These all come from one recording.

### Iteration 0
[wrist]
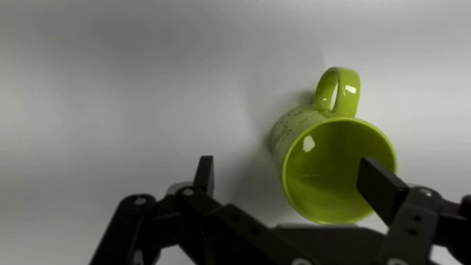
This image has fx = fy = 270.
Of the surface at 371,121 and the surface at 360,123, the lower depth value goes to the surface at 360,123.
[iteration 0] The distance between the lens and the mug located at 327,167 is 29.0 centimeters.
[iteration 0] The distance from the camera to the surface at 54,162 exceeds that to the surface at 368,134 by 9.5 centimeters.

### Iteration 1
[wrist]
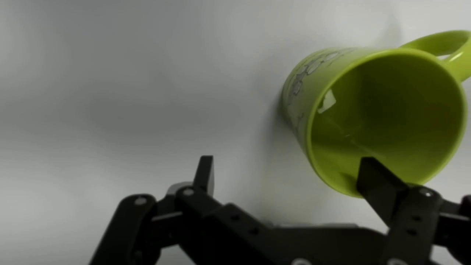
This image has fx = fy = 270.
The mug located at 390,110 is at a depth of 19.9 centimeters.

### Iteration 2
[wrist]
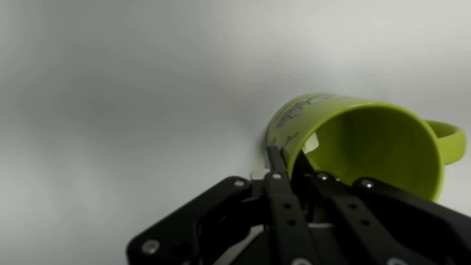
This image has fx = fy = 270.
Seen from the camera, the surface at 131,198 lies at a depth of 24.4 centimeters.
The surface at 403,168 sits 18.0 centimeters from the camera.
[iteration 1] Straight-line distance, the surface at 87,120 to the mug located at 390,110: 25.2 centimeters.
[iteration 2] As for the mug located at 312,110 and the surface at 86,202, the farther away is the surface at 86,202.

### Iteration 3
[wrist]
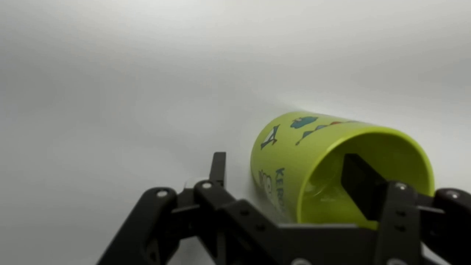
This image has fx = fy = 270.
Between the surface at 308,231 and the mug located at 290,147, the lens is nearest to the surface at 308,231.
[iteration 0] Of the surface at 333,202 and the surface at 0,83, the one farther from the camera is the surface at 0,83.
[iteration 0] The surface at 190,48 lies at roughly 27.4 centimeters from the camera.
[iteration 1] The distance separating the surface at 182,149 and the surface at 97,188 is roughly 9.6 centimeters.
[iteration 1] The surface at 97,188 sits 26.6 centimeters from the camera.
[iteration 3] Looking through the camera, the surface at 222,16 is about 20.4 centimeters away.
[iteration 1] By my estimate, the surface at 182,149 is 25.3 centimeters from the camera.
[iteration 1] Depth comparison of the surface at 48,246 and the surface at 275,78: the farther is the surface at 48,246.
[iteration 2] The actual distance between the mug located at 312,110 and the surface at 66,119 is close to 20.0 centimeters.
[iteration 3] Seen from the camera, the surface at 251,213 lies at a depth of 9.4 centimeters.
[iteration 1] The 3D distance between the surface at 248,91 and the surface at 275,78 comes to 2.5 centimeters.
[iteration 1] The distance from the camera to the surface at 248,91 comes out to 23.6 centimeters.
